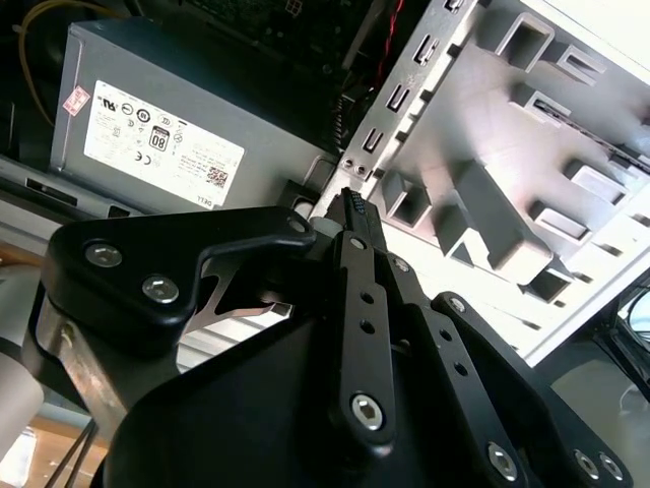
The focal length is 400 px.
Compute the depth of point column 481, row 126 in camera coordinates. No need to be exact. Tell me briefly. Close to 35 cm.
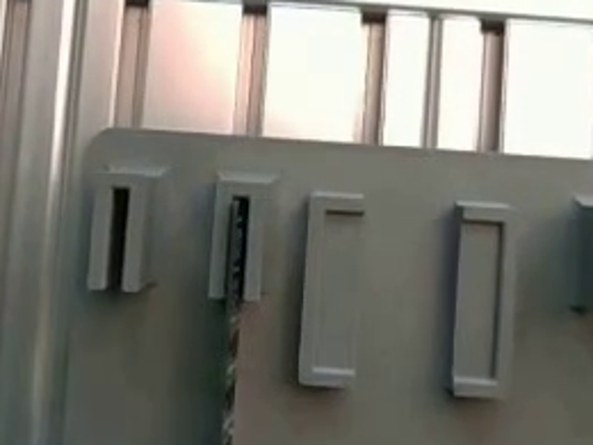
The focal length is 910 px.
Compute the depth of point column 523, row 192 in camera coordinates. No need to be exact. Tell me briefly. Close to 29 cm.
